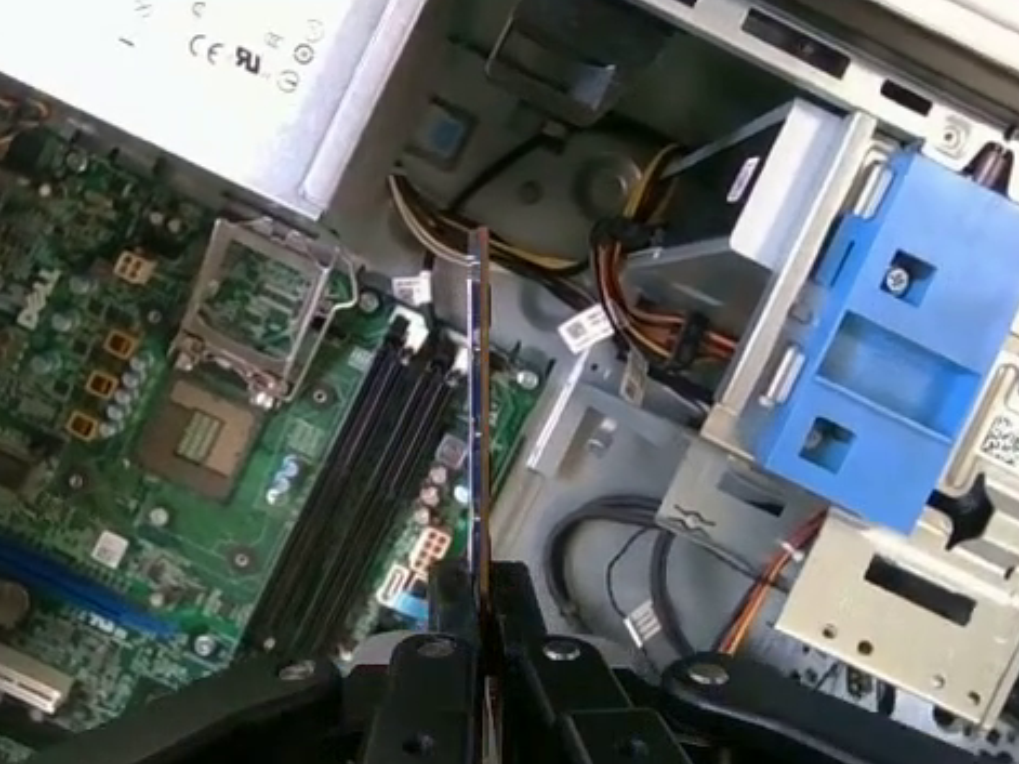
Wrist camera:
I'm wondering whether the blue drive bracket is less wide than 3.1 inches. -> Yes.
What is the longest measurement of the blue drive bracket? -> 3.2 inches, roughly.
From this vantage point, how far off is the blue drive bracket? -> About 7.9 inches.
